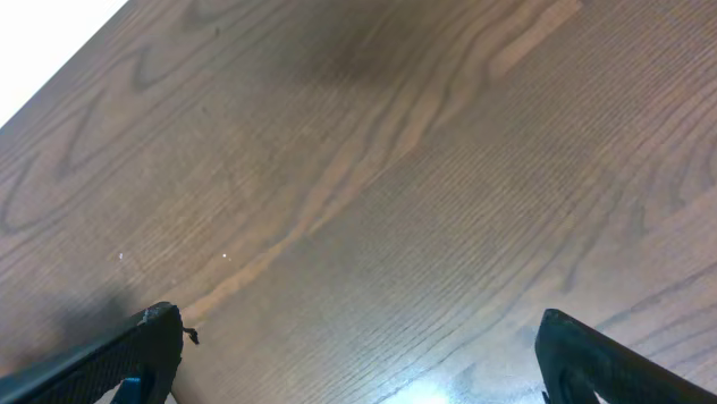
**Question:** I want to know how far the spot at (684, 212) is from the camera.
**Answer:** approximately 29.5 centimeters

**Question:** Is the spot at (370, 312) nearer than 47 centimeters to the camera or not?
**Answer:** yes

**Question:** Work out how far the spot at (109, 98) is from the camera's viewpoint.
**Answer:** approximately 41.6 centimeters

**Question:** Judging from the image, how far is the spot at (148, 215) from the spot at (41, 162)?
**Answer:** approximately 16.3 centimeters

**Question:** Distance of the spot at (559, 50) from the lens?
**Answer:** approximately 32.4 centimeters

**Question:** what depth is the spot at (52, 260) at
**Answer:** approximately 41.5 centimeters

